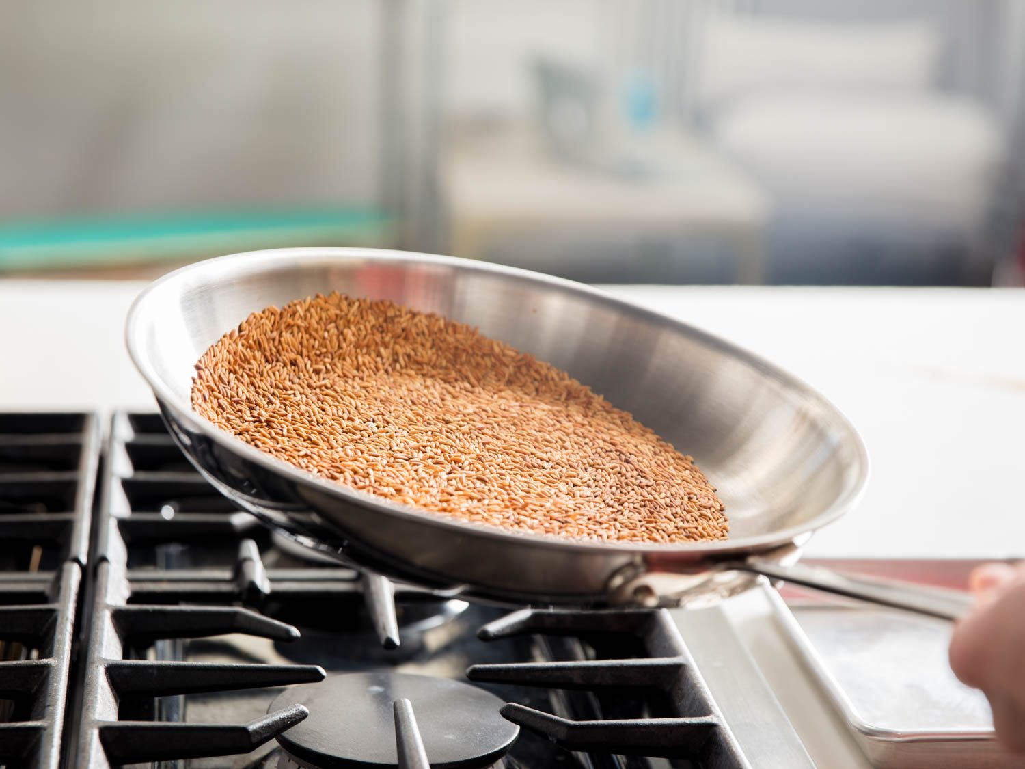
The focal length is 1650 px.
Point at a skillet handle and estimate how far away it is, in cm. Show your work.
Location: (866, 588)
Opposite edges: (729, 564), (971, 609)
Size in pixels = √((971 − 729)² + (609 − 564)²) = 246 px
Real size ≈ 7.8 cm
Distance = focal length × real size / size in pixels = 1650 × 7.8 / 246 = 52.3 cm
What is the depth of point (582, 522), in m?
0.639
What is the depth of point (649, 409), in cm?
74.8
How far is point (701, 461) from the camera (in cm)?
72.0
